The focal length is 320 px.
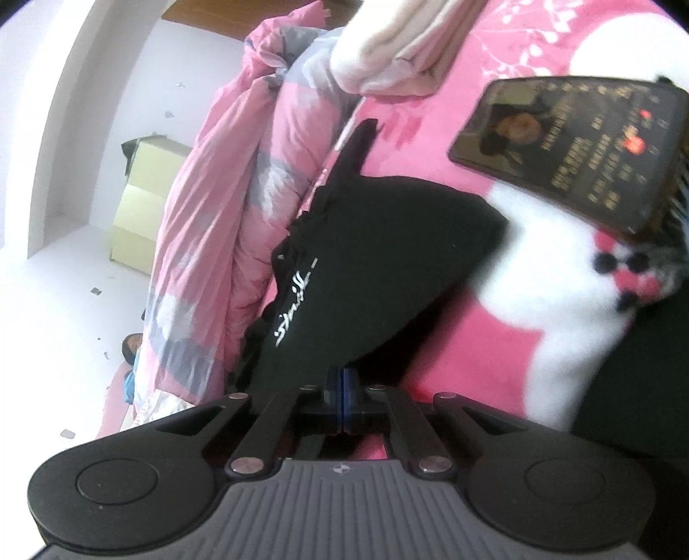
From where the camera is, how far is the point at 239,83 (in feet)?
2.35

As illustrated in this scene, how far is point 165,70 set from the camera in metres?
1.85

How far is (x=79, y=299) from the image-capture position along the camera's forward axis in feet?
5.70

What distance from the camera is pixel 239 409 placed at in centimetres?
8.2

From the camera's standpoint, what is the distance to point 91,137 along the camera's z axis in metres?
1.92

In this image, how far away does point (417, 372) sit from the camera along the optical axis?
0.16 metres

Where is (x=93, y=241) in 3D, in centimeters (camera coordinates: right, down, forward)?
(-224.4, -48.1, 225.2)

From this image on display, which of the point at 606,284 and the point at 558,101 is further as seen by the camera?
the point at 558,101

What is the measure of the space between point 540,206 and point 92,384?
2.00 metres

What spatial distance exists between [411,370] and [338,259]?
0.716 feet

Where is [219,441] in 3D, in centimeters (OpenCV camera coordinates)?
(-2.9, 3.5, 6.7)

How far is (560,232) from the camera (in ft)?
0.35

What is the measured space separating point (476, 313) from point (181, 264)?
0.73m

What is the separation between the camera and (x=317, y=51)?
628 mm

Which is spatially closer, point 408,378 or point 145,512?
point 145,512

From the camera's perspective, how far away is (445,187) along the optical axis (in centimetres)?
19.5

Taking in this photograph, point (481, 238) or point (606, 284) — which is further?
point (481, 238)

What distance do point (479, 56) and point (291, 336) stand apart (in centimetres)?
40.3

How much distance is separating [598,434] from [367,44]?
37.0 cm

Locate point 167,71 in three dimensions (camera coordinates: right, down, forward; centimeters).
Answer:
(-141.5, -182.0, 186.1)

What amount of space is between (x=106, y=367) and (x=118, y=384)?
187mm

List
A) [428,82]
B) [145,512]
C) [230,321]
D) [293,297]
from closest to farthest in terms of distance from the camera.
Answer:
[145,512], [428,82], [293,297], [230,321]

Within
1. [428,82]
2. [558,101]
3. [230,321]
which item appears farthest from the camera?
[230,321]
